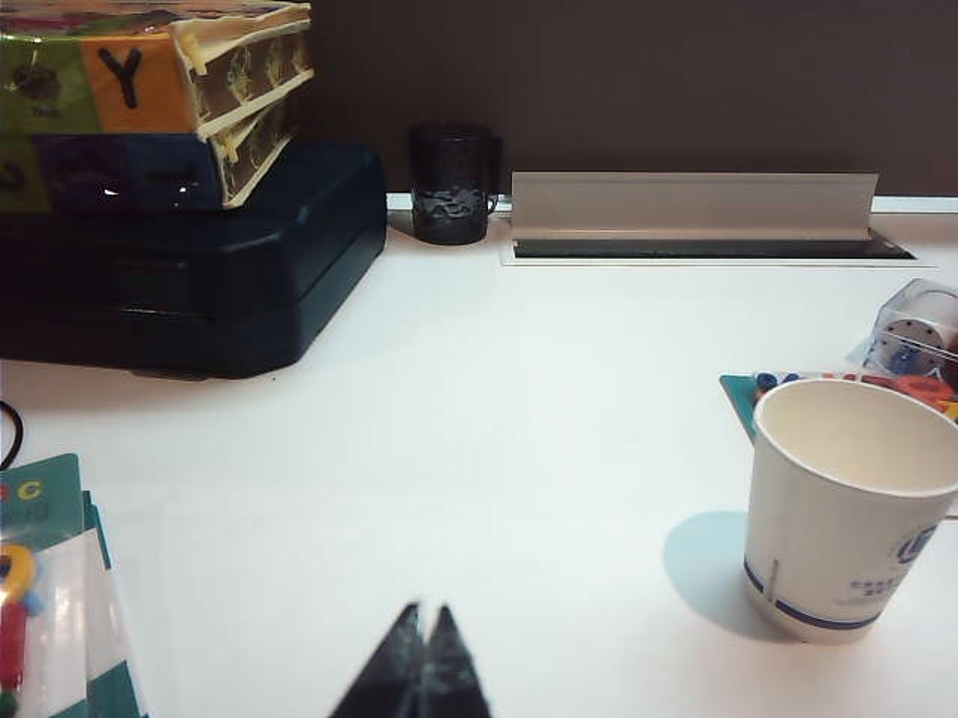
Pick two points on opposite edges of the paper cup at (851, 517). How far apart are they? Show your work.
Actual size ≈ 10.3 cm
Edge pixels: (843, 643), (861, 383)
Size in the image = √((861 − 843)² + (643 − 383)²) = 261 px
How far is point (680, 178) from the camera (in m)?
0.683
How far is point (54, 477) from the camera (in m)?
0.299
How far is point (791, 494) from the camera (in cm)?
24.2
